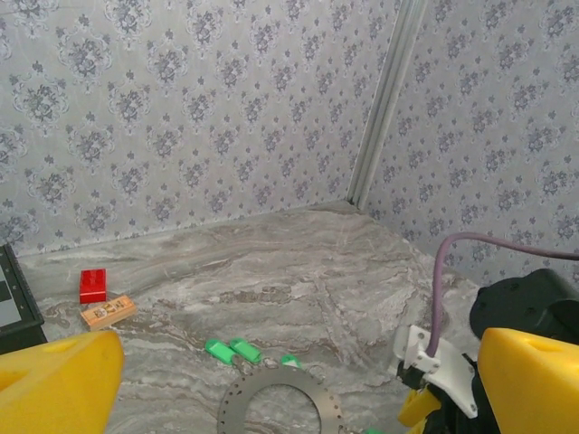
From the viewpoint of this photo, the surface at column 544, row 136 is 663 millimetres away.
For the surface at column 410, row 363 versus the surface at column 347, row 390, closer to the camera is the surface at column 410, row 363.
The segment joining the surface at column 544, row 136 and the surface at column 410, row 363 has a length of 594 millimetres.
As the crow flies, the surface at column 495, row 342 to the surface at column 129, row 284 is 540 millimetres.
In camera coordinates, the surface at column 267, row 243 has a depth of 707 millimetres.
